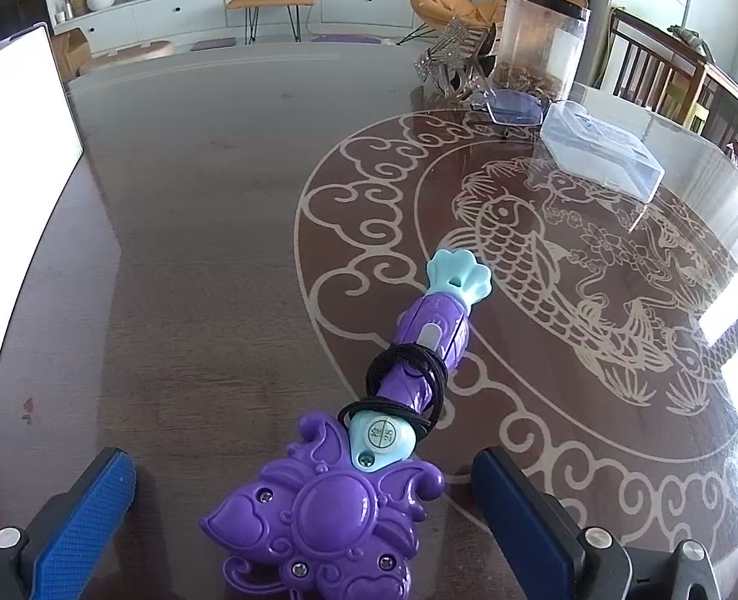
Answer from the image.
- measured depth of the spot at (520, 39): 32 cm
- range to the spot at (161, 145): 22 cm
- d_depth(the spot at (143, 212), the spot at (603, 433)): 5 cm
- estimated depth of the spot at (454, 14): 158 cm
